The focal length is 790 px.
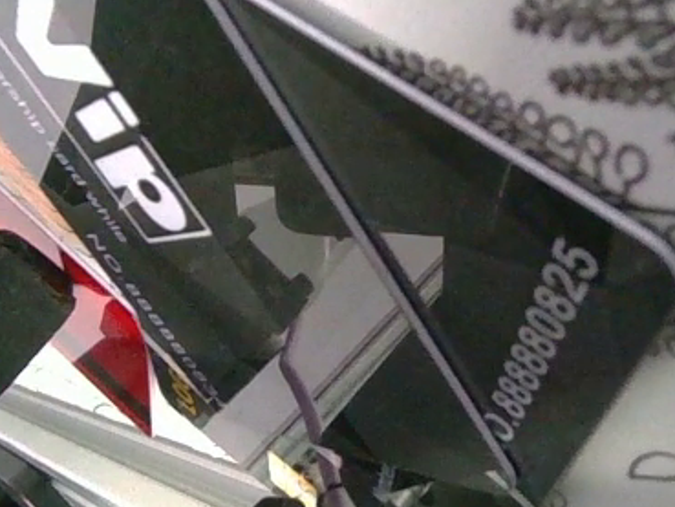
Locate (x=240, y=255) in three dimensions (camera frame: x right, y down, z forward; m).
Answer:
(-0.008, 0.000, 0.071)

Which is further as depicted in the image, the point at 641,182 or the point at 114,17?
the point at 114,17

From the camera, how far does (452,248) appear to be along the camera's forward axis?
0.05 m

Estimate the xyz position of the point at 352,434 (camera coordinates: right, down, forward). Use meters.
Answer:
(0.002, 0.018, 0.080)

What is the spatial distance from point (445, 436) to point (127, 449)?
0.16 metres

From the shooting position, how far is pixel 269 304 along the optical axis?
0.243 feet

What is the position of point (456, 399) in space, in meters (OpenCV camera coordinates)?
(0.009, 0.011, 0.061)

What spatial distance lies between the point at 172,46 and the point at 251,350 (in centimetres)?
3.7

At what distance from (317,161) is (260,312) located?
0.085 ft

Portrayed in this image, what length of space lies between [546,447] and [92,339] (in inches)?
3.61

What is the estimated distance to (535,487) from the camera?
0.206 feet

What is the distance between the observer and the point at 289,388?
0.08m

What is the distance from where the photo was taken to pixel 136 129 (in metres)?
0.07

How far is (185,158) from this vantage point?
66mm

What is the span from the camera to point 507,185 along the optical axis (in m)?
0.04

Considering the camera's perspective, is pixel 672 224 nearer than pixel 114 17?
Yes

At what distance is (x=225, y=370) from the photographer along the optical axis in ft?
0.31

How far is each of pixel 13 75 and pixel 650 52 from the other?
0.215ft

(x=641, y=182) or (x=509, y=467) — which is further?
(x=509, y=467)

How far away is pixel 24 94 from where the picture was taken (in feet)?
0.27
